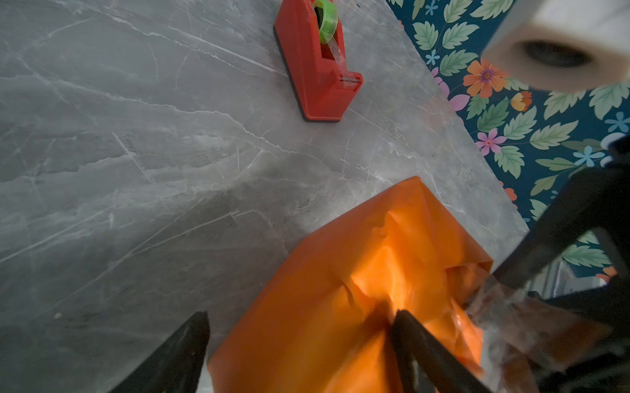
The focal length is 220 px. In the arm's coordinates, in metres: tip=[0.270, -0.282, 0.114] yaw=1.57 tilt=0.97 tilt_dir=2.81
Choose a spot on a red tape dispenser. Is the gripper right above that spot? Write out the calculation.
Red tape dispenser: at (307, 28)
Going straight down, the gripper lands at: (305, 321)
Offset right in the image ≈ 0.020 m
Offset up in the image ≈ 0.265 m
Image right, in the arm's axes = (cos(yaw), sin(yaw)) = (cos(1.57), sin(1.57)) = (0.001, 1.000)
Image up, in the arm's axes = (-sin(yaw), cos(yaw)) = (-1.000, 0.001)
Move = offset right * image right + offset up * image up = 0.020 * (0.001, 1.000) + 0.265 * (-1.000, 0.001) = (-0.265, 0.020) m
Goal = tip + move = (0.270, -0.282) + (-0.265, 0.020) = (0.005, -0.262) m
Length of the move = sqrt((-0.265)^2 + 0.020^2) = 0.266 m
Lined up (within 0.02 m)? 0.266 >= 0.02, so no
